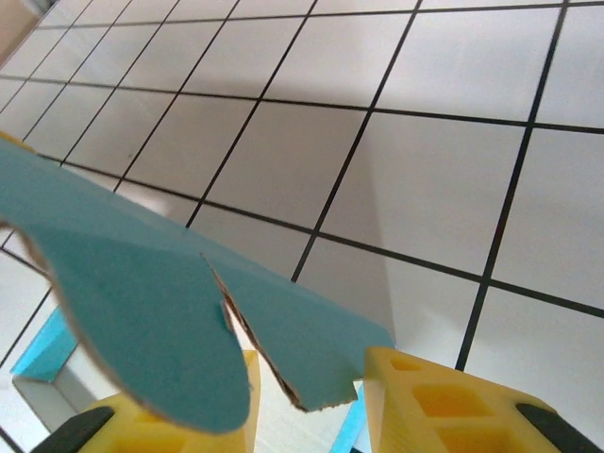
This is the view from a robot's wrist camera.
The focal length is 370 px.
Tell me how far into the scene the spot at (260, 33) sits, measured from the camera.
approximately 35.3 centimeters
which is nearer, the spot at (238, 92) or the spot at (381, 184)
the spot at (381, 184)
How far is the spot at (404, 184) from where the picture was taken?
approximately 22.8 centimeters
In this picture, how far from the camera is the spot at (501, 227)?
approximately 19.6 centimeters
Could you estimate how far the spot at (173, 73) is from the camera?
approximately 37.8 centimeters
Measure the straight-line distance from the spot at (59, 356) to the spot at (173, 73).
approximately 27.9 centimeters
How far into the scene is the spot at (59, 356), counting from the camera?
approximately 25.4 centimeters
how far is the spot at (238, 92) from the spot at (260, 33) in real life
approximately 7.4 centimeters
